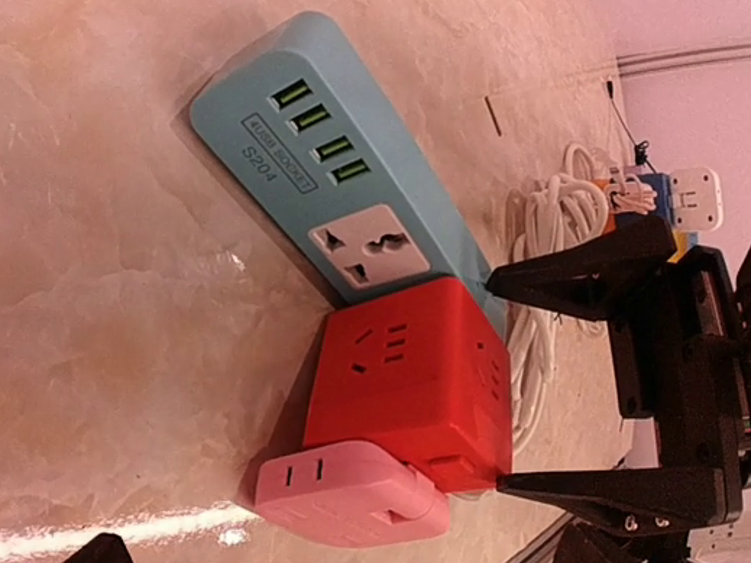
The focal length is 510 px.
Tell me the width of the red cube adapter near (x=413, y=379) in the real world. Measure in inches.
2.9 in.
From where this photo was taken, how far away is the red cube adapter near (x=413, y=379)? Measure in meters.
0.161 m.
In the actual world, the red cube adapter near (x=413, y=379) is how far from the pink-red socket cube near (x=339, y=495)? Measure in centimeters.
4.4 cm.
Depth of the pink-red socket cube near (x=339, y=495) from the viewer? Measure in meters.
0.156 m.
